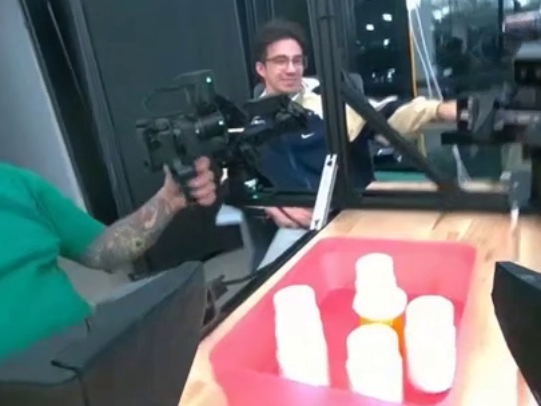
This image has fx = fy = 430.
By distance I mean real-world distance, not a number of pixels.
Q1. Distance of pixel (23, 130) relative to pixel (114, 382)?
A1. 3128 millimetres

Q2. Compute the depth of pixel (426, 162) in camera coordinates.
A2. 778 millimetres

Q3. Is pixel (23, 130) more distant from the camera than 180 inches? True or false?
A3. False

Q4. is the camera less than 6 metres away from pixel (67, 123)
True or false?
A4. True

